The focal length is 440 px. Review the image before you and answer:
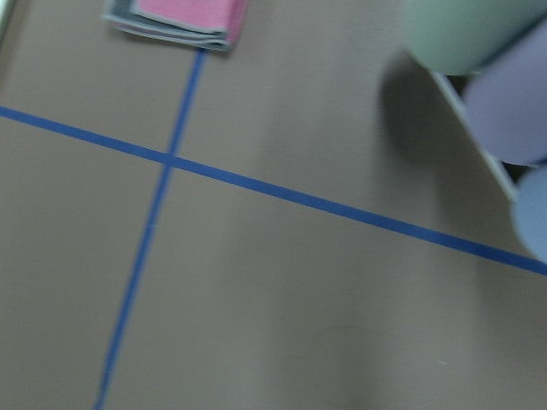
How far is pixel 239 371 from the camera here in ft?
1.315

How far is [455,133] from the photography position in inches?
14.39

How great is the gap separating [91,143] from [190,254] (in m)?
0.157

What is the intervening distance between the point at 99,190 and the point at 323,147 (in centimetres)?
23.2

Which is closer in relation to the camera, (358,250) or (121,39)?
(358,250)

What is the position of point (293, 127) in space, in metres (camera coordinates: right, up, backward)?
(0.019, 0.071, -0.401)

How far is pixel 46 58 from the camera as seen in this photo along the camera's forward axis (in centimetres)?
46.3

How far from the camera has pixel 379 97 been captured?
38.2cm

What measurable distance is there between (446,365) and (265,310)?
15.9 centimetres

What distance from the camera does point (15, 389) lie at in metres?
0.449

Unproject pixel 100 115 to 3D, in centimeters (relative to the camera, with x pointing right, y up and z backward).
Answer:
(-17.5, 9.1, -43.8)

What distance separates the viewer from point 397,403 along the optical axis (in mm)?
368

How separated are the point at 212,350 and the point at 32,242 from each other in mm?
228

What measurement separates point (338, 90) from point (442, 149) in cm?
10.4

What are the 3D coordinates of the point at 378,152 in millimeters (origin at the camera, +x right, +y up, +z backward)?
(91, 46, -380)

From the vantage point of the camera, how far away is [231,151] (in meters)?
0.413

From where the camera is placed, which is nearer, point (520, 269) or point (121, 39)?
point (520, 269)

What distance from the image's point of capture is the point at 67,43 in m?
0.458

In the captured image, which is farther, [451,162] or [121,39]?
[121,39]

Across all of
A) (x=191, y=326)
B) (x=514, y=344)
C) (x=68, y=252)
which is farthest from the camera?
(x=68, y=252)

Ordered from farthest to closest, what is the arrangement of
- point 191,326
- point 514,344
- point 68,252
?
point 68,252, point 191,326, point 514,344

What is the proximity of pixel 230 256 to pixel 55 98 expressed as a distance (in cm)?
25.4

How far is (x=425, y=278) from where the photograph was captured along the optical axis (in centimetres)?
36.7
